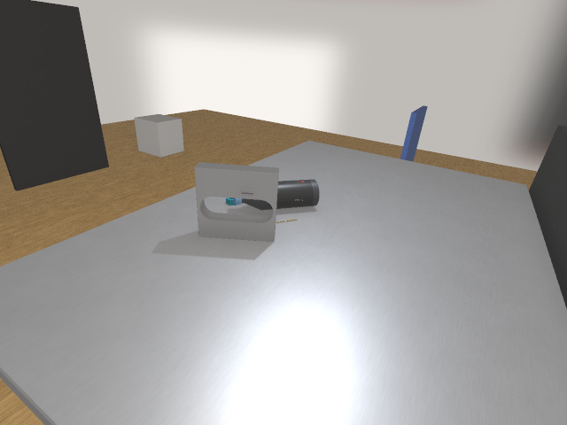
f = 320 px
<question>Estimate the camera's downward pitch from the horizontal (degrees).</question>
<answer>27°</answer>
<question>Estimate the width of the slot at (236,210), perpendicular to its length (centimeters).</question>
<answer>5 centimeters</answer>
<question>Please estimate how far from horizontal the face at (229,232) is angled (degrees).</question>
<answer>90°</answer>
